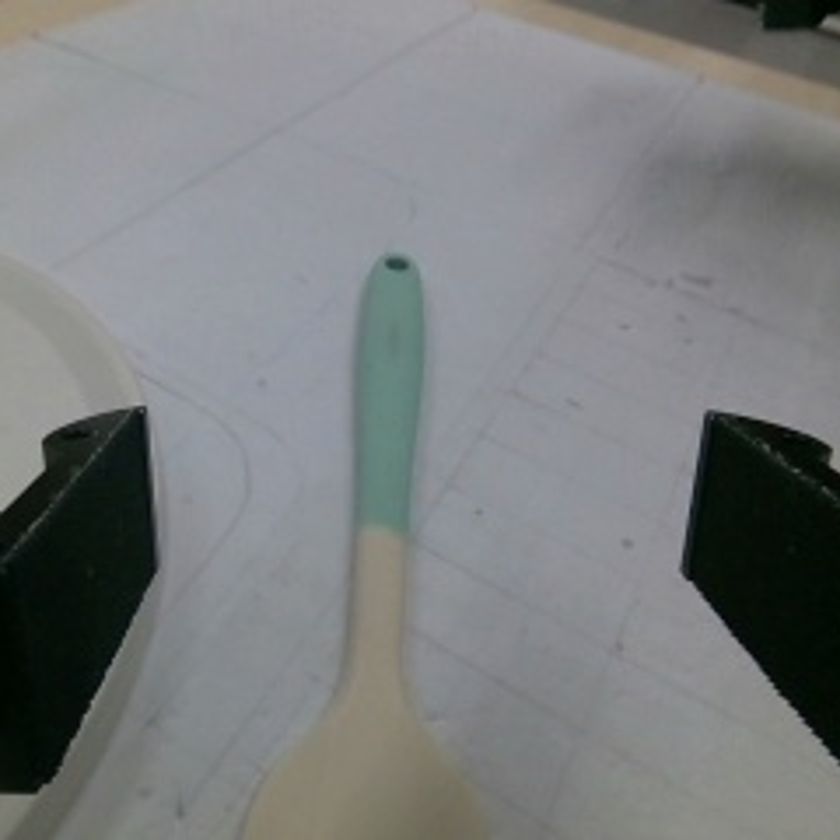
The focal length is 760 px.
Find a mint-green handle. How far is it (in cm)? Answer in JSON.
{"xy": [390, 330], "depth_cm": 21.5}
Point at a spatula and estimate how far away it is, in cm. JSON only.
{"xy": [369, 782], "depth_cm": 13.4}
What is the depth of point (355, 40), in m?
0.37
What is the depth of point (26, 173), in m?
0.26
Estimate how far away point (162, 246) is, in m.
0.24
